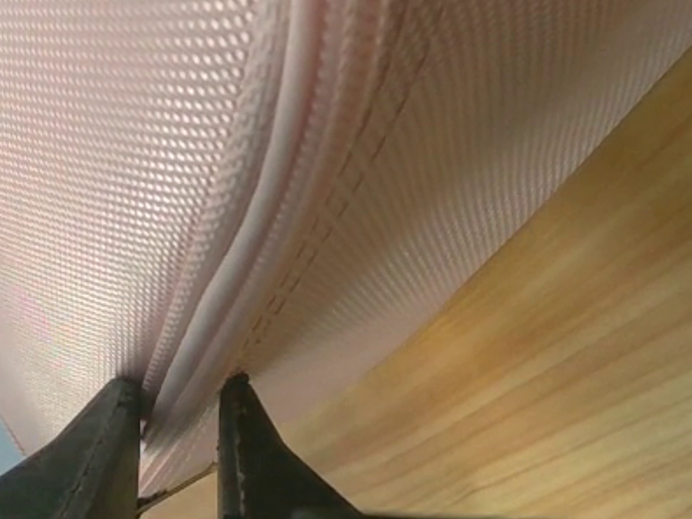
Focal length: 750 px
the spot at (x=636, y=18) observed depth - 11.7 centimetres
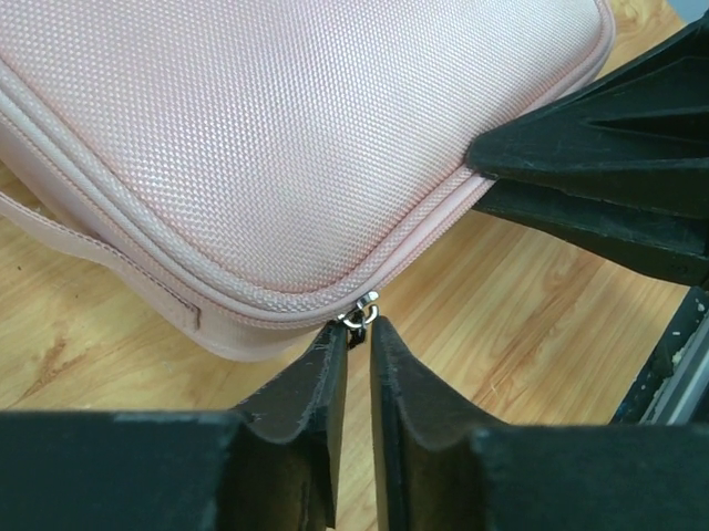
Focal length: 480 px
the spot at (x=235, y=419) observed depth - 3.5 centimetres
